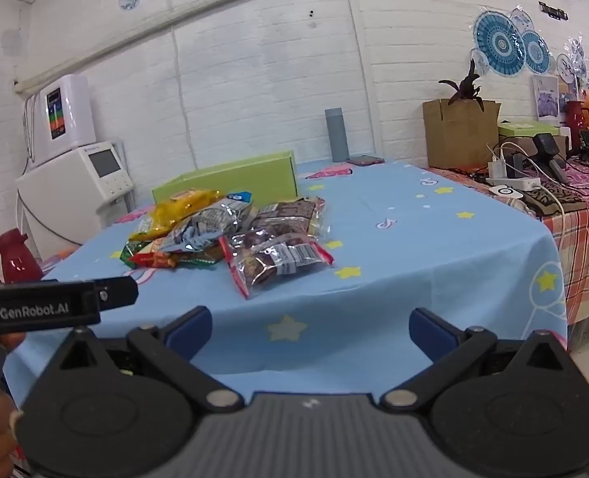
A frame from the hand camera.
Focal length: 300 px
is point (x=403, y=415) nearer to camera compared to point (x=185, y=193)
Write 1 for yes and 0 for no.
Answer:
1
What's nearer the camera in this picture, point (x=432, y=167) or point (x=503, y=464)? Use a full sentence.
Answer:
Of point (x=432, y=167) and point (x=503, y=464), the shallower in depth is point (x=503, y=464).
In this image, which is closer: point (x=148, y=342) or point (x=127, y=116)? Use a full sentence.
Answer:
Of point (x=148, y=342) and point (x=127, y=116), the shallower in depth is point (x=148, y=342).
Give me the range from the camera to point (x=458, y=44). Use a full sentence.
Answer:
The distance between the camera and point (x=458, y=44) comes out to 91.6 centimeters.
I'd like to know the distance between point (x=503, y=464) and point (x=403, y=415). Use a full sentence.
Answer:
The direct distance between point (x=503, y=464) and point (x=403, y=415) works out to 2.3 centimeters.
